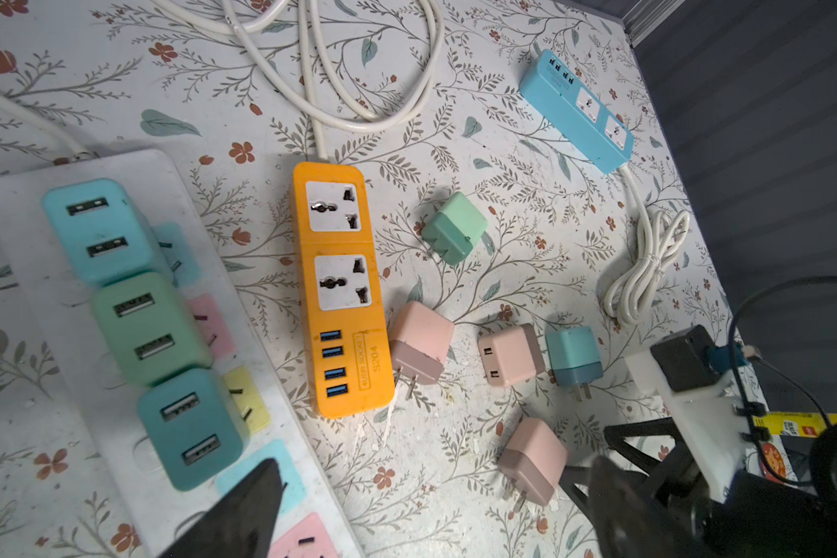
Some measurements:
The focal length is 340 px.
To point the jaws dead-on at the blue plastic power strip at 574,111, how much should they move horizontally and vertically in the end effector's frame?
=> 16.8 cm right, 7.7 cm up.
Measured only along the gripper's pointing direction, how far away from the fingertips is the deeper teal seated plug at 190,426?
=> Approximately 3.4 cm.
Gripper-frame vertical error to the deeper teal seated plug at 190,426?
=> 2.0 cm down.
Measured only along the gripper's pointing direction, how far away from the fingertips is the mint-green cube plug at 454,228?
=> Approximately 20.5 cm.
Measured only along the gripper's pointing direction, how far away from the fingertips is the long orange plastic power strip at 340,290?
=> Approximately 13.2 cm.
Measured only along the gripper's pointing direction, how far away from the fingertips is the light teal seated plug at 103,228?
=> Approximately 7.1 cm.
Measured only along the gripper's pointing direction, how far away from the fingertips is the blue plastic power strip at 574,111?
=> Approximately 37.8 cm.
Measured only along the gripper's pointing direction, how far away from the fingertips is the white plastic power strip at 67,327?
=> Approximately 7.1 cm.
